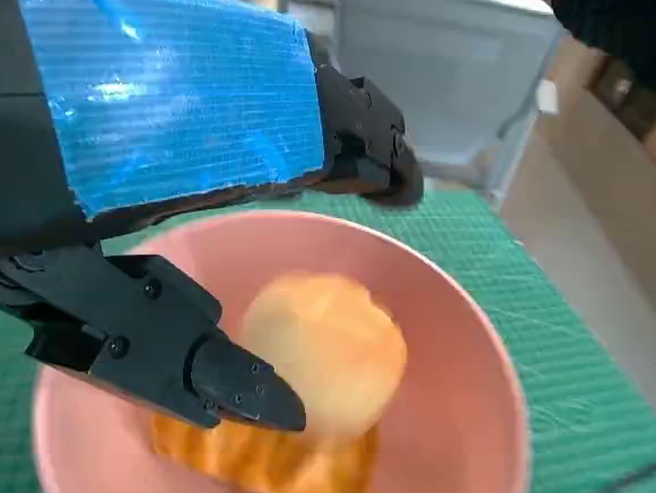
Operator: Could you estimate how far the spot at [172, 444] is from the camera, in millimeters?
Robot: 196 millimeters
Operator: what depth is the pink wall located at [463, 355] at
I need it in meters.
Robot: 0.225 meters
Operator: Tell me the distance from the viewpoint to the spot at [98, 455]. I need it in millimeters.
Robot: 170 millimeters
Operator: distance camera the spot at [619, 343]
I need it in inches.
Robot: 54.5 inches
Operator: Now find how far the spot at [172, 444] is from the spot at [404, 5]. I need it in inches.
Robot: 37.7 inches
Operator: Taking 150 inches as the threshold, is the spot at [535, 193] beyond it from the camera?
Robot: No
